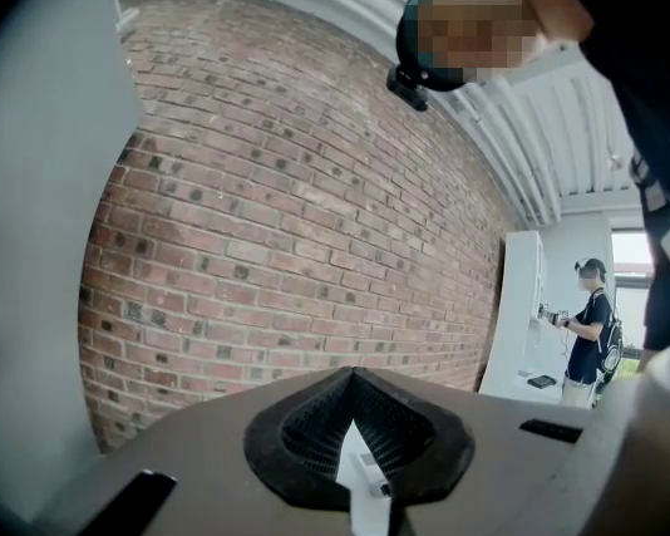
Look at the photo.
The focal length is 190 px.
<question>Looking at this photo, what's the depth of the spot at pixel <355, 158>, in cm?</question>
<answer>65.7</answer>
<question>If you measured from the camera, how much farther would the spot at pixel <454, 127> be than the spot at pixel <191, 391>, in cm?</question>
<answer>58.8</answer>
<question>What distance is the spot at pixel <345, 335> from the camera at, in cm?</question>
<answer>63.6</answer>
